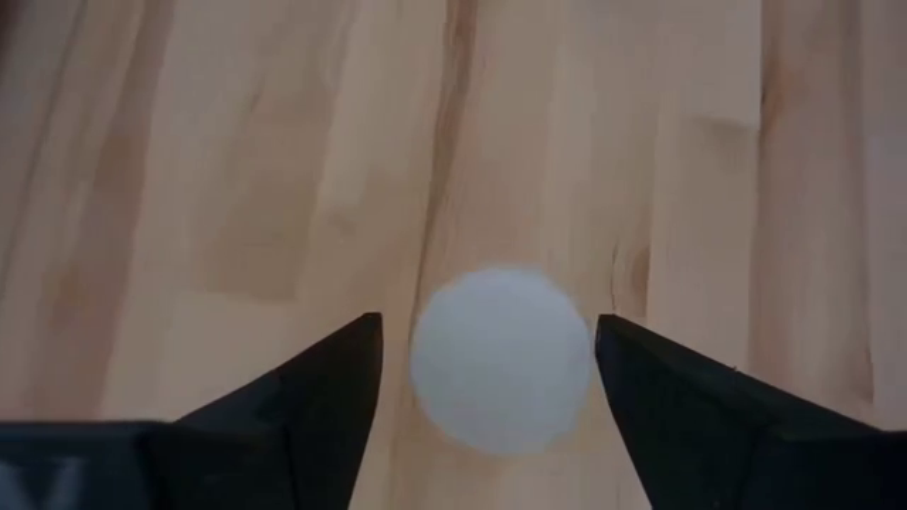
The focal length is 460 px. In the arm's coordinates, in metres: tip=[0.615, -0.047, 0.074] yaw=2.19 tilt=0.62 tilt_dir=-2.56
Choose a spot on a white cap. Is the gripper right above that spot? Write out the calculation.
White cap: pixel (499, 359)
Spot straight below the gripper: (498, 339)
Gap right in the picture: about -0.001 m
Gap up in the picture: about -0.005 m
Picture right, in the arm's axes = (cos(yaw), sin(yaw)) = (cos(2.19), sin(2.19)) = (-0.580, 0.814)
Picture up, in the arm's axes = (-sin(yaw), cos(yaw)) = (-0.814, -0.580)
Move = gap right * picture right + gap up * picture up = -0.001 * (-0.580, 0.814) + (-0.005) * (-0.814, -0.580) = (0.005, 0.002) m
New position = tip + move = (0.615, -0.047) + (0.005, 0.002) = (0.620, -0.045) m
Length of the move = sqrt(0.005^2 + 0.002^2) = 0.005 m
Lined up (within 0.02 m)? 0.005 < 0.02, so yes
